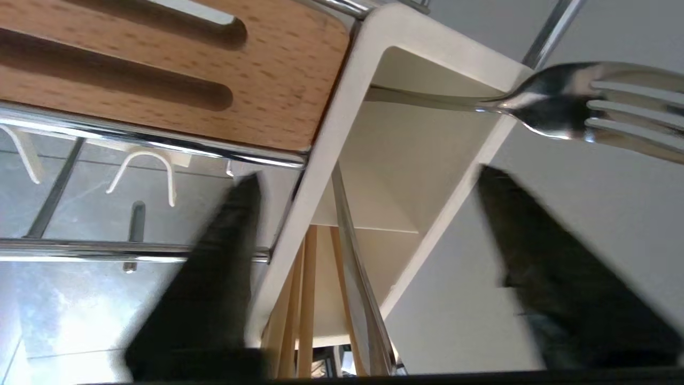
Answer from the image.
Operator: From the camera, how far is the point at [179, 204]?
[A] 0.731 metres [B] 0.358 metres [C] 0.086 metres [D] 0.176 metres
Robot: [A] 0.731 metres
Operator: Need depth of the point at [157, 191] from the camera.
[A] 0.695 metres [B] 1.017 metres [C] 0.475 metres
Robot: [A] 0.695 metres
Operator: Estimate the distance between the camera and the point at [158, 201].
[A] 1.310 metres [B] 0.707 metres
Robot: [B] 0.707 metres
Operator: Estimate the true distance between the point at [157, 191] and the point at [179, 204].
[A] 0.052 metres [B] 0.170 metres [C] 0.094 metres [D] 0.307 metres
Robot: [A] 0.052 metres
